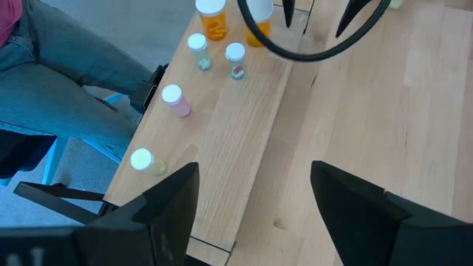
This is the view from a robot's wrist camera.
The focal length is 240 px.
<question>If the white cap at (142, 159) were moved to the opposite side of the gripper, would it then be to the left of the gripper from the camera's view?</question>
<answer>no</answer>
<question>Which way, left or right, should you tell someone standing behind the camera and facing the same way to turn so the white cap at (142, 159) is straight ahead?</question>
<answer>left</answer>
